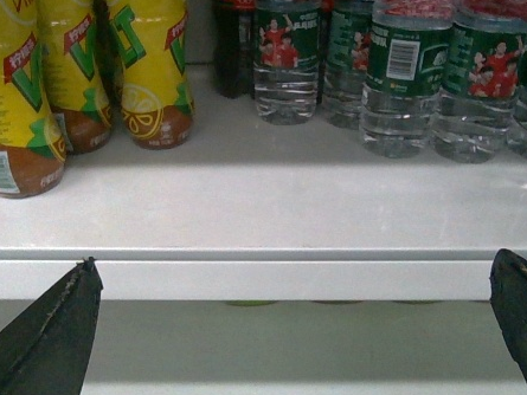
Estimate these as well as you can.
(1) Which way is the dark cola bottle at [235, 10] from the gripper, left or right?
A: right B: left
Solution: B
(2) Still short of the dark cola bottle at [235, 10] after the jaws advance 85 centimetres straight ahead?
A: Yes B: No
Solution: B
